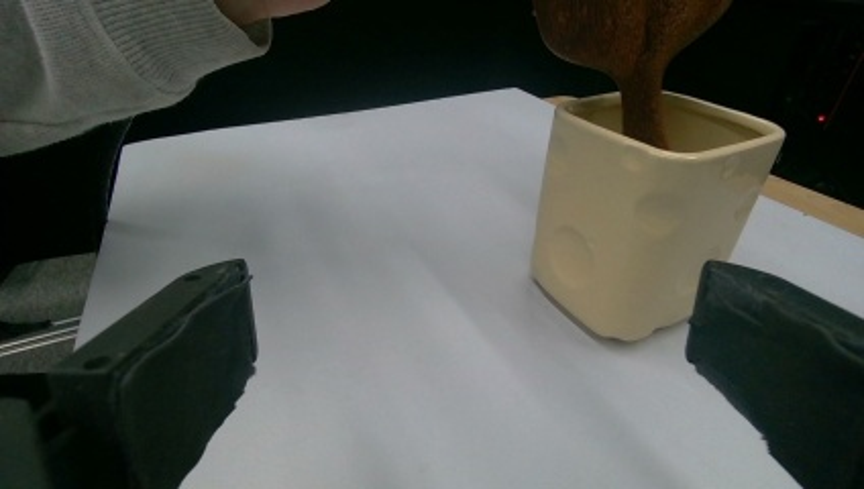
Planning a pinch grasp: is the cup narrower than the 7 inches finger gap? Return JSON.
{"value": true}

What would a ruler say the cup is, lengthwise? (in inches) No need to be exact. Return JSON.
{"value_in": 5}

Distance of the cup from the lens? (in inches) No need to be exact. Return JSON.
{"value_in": 7}

